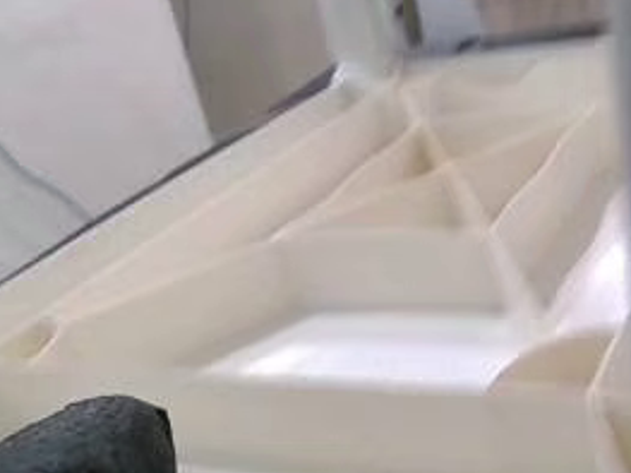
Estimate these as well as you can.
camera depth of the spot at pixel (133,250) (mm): 465
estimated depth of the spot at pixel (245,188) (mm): 506
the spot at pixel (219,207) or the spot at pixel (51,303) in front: spot at pixel (51,303)
